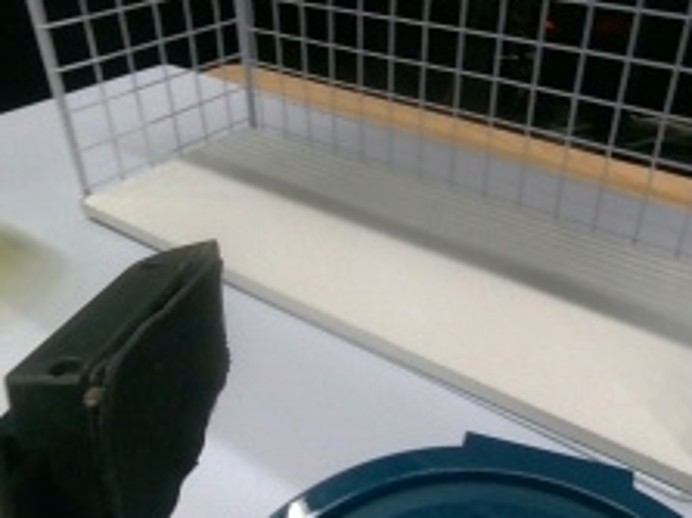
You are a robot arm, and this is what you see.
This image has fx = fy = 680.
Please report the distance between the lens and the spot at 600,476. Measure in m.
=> 0.186 m.
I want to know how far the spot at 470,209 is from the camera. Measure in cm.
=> 42.9 cm.
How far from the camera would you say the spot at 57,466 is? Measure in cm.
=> 6.8 cm.
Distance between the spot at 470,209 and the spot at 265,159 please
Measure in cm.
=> 15.9 cm.
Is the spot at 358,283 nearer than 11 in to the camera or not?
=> No.
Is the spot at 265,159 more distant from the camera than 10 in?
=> Yes.
